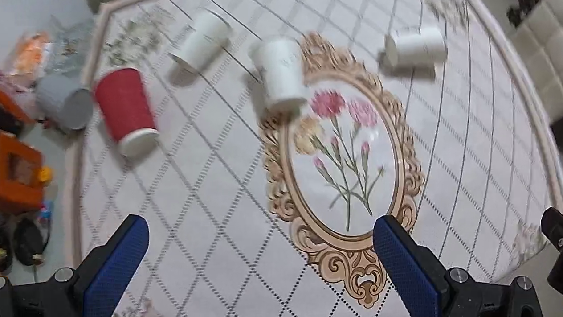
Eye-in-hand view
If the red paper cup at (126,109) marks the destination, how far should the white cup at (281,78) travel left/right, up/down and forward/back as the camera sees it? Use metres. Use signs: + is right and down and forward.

-0.206, +0.036, -0.001

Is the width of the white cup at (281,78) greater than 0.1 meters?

Nope

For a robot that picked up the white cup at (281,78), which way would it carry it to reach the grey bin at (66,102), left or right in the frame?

left

